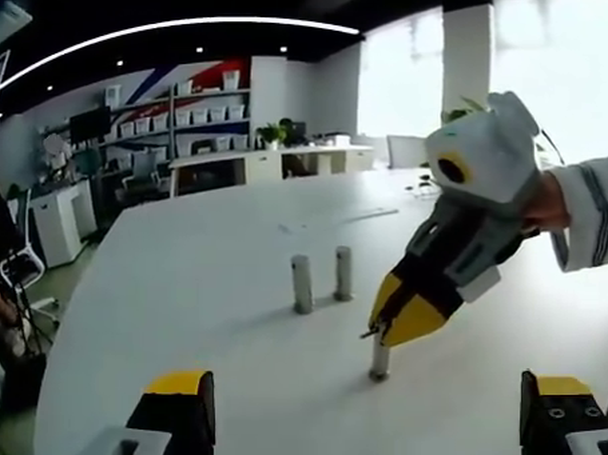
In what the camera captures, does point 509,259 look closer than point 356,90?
Yes

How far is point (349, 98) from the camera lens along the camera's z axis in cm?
446.8

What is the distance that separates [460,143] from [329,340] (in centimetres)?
21.9

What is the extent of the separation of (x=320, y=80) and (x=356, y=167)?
2.915 m

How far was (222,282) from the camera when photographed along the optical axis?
0.398 m

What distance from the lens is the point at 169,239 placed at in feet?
1.911

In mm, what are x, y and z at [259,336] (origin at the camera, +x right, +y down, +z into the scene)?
(-50, 114, 283)

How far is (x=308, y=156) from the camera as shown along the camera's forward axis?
14.246 ft

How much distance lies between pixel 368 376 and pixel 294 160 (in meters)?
4.184

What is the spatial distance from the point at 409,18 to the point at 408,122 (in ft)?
5.211

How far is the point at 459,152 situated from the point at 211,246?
18.54 inches

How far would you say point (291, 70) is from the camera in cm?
518.6

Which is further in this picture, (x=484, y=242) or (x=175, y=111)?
(x=175, y=111)

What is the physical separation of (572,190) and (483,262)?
0.104m

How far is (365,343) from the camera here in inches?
10.32

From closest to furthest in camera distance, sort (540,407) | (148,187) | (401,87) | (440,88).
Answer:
(540,407)
(440,88)
(401,87)
(148,187)

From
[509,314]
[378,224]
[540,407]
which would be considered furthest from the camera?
[378,224]

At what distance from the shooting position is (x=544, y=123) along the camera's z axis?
1.692m

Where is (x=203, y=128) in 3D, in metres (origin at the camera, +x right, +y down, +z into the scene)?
(-1.877, -1.786, 4.735)

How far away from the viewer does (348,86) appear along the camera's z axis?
14.639ft

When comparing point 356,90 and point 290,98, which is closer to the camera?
point 356,90

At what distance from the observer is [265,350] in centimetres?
26.3

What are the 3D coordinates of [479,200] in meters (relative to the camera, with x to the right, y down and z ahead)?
(0.125, -0.022, 0.177)
